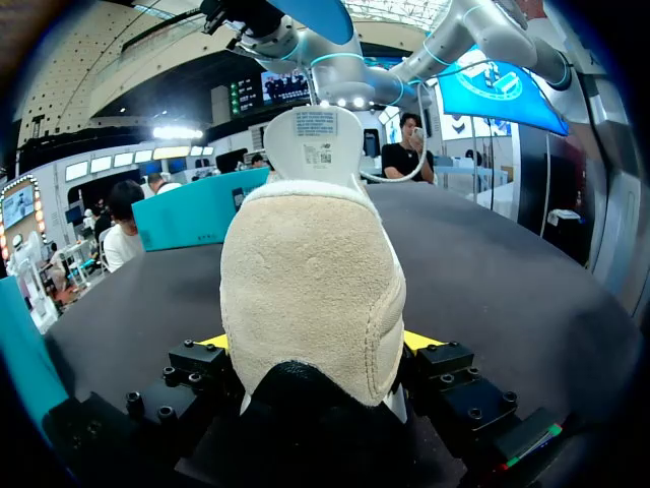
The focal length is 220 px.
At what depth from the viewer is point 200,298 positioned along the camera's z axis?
0.757 ft

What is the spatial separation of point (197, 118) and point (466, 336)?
7154 mm

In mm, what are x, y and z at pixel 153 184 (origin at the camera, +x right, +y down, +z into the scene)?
(-1602, -612, 1503)

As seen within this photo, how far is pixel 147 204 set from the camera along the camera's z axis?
0.391m

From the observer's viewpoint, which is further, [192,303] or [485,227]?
[485,227]

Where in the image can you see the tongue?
(285, 164)

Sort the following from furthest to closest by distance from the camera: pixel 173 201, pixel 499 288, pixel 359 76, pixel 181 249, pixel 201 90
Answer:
pixel 201 90
pixel 181 249
pixel 173 201
pixel 359 76
pixel 499 288

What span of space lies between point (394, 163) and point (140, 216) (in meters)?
1.614

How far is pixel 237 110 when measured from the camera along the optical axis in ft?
15.919

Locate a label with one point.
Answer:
(316, 124)

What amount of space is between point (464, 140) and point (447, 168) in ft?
8.014

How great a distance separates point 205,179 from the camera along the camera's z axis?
36.1 cm

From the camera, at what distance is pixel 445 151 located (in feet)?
13.113

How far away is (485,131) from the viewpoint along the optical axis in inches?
92.89

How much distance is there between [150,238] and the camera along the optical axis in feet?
1.405

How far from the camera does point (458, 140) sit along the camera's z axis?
3.375m

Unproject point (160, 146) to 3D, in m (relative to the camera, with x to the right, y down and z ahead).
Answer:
(-4.429, -2.796, 4.135)

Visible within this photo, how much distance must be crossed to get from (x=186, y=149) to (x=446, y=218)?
6.898m

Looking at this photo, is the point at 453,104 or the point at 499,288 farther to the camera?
the point at 453,104
